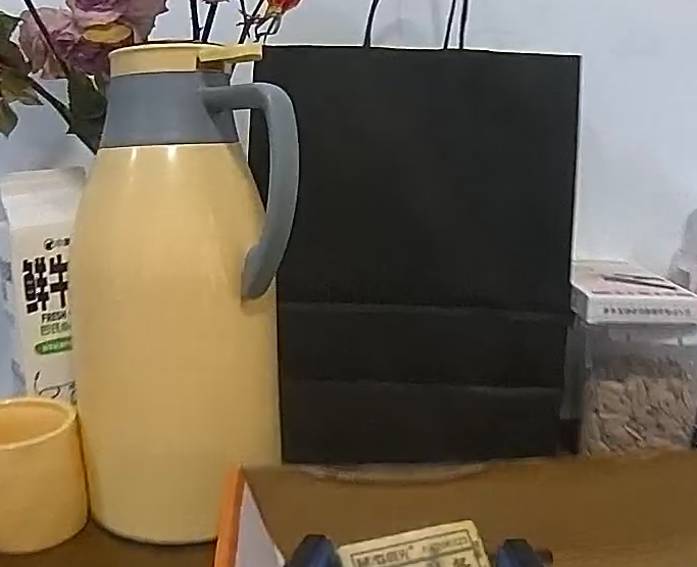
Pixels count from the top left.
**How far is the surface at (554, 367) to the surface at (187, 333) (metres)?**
It's about 0.295 m.

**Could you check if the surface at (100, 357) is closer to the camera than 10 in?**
no

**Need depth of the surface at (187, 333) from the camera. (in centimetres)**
It's roughly 44.9 cm from the lens.

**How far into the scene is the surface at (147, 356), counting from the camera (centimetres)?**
Somewhere near 44.7 cm.

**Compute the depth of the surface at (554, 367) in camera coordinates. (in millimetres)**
The depth is 585 mm.

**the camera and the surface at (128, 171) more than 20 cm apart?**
yes

